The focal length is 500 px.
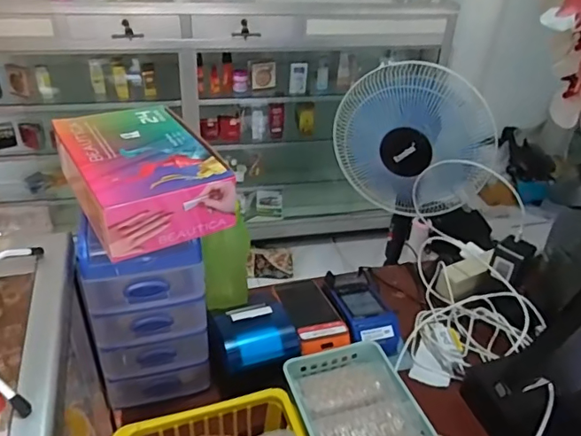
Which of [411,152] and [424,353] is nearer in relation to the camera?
[424,353]

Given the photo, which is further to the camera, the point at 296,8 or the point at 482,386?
the point at 296,8

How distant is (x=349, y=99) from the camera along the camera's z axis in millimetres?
1302

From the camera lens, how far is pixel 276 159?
2198mm

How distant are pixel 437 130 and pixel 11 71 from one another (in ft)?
4.347

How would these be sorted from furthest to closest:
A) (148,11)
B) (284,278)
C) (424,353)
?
(284,278)
(148,11)
(424,353)

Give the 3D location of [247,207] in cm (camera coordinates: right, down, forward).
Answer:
(-17.5, -4.2, 205.0)

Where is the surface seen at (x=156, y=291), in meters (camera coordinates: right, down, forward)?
(-0.154, 0.084, 0.576)

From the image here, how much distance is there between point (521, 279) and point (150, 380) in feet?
2.039

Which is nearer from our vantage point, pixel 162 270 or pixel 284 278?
pixel 162 270

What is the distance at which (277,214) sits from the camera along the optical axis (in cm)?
210.1

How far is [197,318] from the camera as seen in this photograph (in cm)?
62.5

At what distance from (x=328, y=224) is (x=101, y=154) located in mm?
1664

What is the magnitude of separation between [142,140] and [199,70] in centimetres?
123.4

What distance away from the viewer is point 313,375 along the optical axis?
25.98 inches

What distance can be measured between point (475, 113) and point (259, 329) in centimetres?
84.4

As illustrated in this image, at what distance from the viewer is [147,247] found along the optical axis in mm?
513

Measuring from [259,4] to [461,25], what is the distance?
1.211 metres

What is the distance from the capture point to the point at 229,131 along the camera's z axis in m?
1.855

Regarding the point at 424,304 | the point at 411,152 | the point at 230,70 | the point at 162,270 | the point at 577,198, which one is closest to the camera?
the point at 162,270

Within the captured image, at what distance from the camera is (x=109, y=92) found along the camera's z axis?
5.494ft

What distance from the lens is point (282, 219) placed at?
211.3 centimetres

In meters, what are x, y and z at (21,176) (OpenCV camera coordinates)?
(-0.942, -0.144, 1.761)
